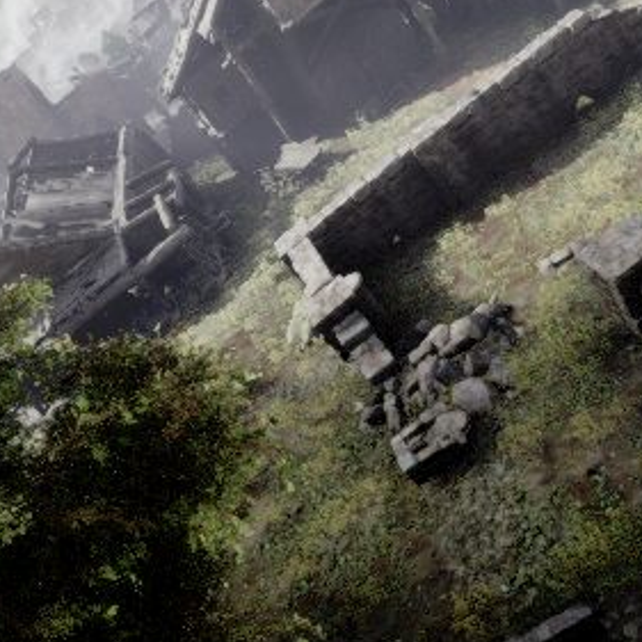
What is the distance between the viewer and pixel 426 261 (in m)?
21.6

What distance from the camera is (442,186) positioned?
894 inches

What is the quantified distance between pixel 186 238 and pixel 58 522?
898 inches

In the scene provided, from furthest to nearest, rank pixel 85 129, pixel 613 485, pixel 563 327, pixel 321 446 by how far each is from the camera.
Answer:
pixel 85 129
pixel 321 446
pixel 563 327
pixel 613 485

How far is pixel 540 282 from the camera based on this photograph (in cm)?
1759

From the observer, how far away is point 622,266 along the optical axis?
1335cm

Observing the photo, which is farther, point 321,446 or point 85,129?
point 85,129

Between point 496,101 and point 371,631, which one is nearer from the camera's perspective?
point 371,631

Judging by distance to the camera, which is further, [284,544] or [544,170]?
[544,170]

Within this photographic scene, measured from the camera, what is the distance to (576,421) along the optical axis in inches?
522

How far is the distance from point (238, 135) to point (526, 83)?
21.6m

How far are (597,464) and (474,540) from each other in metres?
2.42

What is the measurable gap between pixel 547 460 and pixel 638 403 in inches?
71.7

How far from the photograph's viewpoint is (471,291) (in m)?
19.0

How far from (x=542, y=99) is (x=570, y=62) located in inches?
46.8

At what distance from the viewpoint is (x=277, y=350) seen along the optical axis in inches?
887

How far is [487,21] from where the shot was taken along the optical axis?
36295mm

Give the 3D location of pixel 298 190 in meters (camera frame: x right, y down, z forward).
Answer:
(-1.10, -5.55, 32.32)

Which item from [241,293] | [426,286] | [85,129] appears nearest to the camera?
[426,286]

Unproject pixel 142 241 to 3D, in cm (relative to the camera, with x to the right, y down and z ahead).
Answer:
(-750, -324, 3036)

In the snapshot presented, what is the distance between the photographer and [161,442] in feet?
22.2

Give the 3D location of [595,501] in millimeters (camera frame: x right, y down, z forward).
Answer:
(4385, 2952, 11933)

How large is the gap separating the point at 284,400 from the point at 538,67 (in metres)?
12.1
